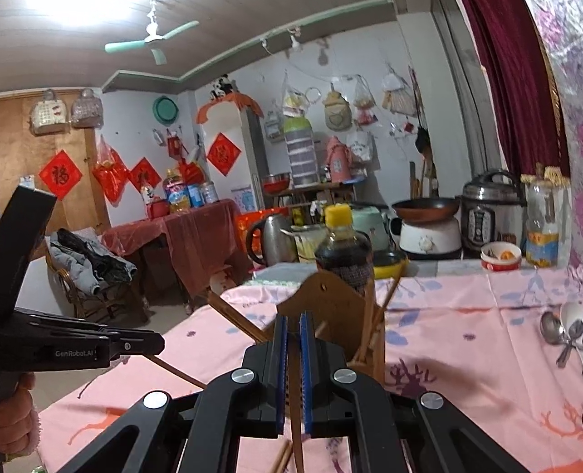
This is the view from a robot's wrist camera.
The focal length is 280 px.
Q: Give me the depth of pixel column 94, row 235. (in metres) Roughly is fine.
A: 1.9m.
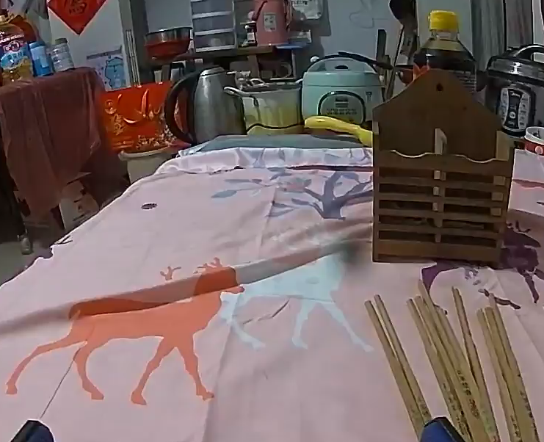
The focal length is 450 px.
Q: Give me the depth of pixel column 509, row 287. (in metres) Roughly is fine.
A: 0.4m.
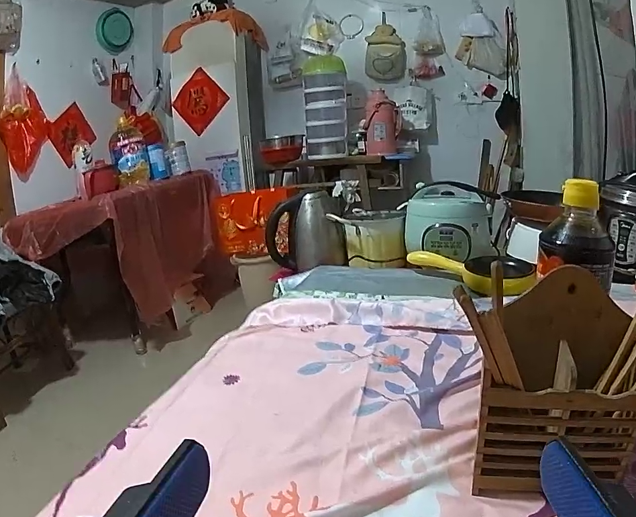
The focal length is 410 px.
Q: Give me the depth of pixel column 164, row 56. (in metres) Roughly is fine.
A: 2.8m.
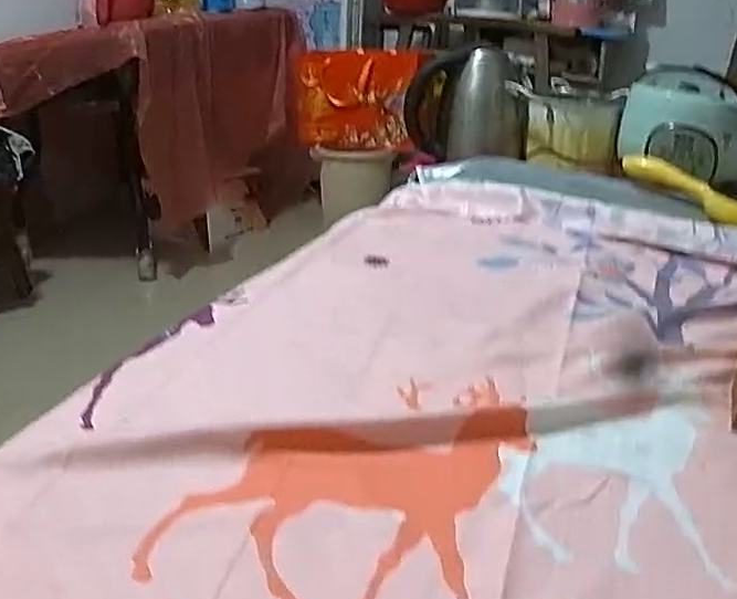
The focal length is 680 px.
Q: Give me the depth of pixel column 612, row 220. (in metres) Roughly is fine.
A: 0.7m.
